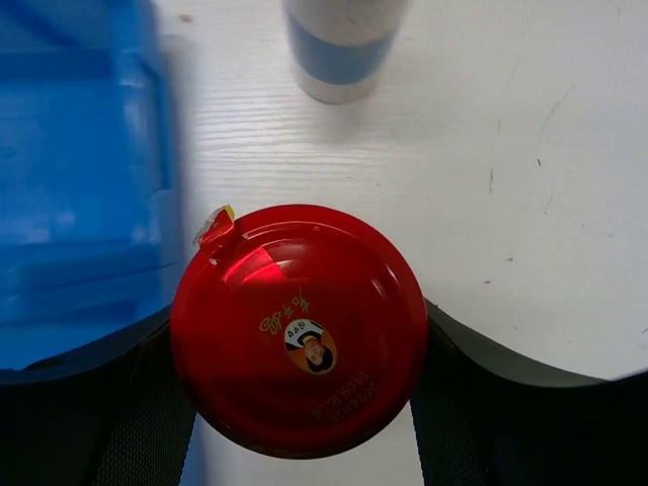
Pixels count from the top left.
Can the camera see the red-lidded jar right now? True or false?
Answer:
True
